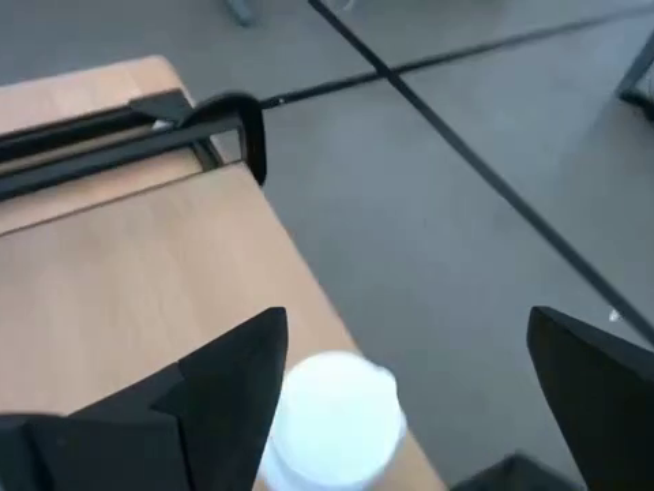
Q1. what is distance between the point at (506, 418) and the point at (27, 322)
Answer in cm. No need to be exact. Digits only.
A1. 120

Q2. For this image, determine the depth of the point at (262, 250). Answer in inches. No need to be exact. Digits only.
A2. 10

